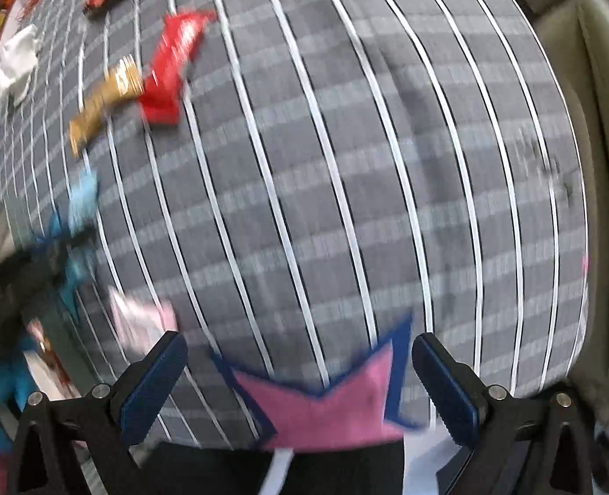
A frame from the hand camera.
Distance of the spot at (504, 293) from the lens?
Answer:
Roughly 0.15 metres from the viewpoint.
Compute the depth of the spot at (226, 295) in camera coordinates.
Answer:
It's roughly 0.18 metres from the lens.
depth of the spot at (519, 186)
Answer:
Approximately 0.14 metres.
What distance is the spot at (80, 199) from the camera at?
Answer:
It's about 0.19 metres away.
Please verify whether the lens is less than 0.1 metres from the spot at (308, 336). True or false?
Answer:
false
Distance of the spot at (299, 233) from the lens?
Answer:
0.17 metres, roughly.
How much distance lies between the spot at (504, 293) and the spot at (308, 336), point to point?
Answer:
Looks like 0.14 metres.
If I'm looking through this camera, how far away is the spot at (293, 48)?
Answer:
Roughly 0.14 metres from the viewpoint.
